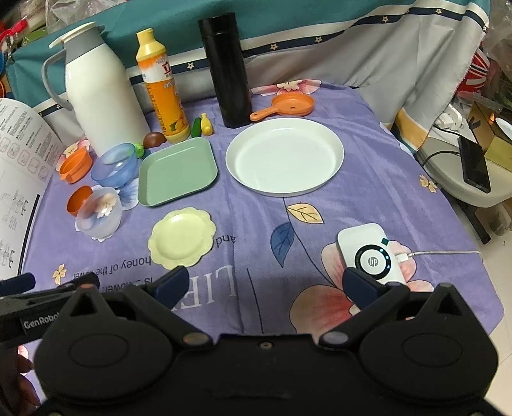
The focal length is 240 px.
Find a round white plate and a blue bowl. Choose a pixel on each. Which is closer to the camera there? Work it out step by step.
Round white plate: at (285, 156), depth ≈ 37.9 cm
Blue bowl: at (118, 161), depth ≈ 42.3 cm
Depths: 37.9 < 42.3
Answer: round white plate
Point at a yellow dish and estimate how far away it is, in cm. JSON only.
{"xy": [180, 239], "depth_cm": 30.2}
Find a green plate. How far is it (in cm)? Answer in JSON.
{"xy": [184, 168], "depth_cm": 39.3}
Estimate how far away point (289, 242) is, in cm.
28.2
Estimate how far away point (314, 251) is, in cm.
27.1
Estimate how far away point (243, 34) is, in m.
0.358
